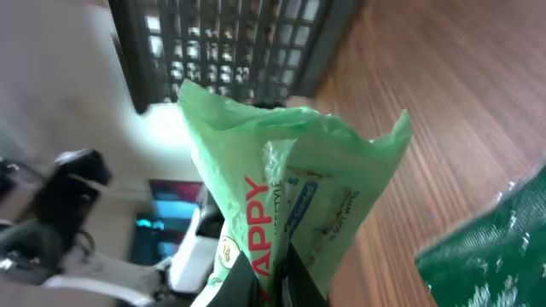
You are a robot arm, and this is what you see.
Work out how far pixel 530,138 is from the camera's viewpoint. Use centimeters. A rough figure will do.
13 centimeters
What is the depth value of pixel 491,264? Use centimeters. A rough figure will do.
14 centimeters
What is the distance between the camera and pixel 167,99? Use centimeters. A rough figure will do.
42 centimeters
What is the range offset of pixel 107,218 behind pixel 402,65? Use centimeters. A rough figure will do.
303 centimeters
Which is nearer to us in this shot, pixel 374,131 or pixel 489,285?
pixel 489,285
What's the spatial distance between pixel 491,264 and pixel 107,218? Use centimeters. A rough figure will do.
380 centimeters
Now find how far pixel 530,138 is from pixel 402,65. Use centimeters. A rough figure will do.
12 centimeters
